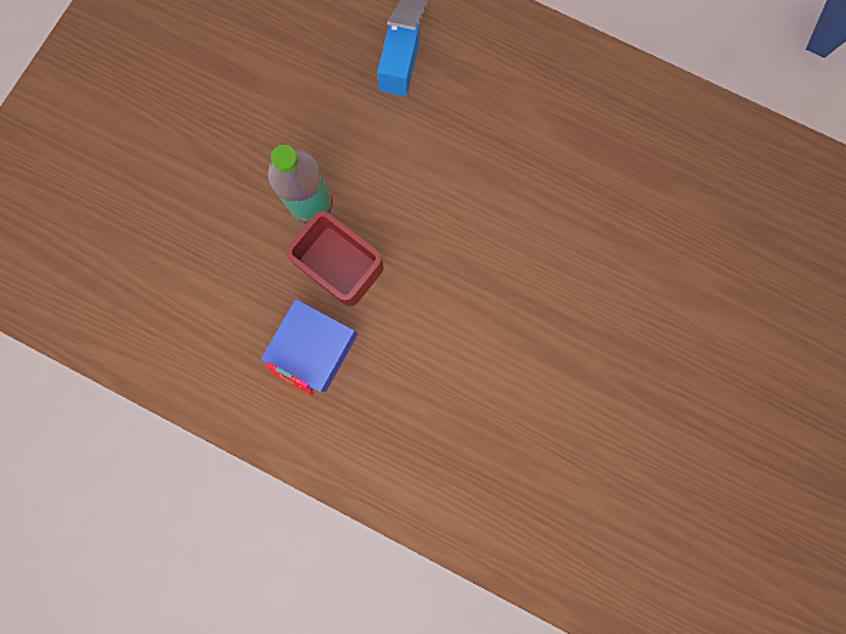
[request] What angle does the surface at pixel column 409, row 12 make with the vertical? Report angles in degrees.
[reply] 55°
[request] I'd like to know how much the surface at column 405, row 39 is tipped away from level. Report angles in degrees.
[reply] 0°
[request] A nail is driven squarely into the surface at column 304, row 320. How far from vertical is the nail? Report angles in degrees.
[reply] 0°
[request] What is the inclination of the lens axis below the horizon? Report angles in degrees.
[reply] 83°
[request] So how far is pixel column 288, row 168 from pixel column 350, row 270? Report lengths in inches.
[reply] 7.5 inches
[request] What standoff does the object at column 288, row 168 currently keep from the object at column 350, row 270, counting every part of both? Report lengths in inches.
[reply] 0.3 inches
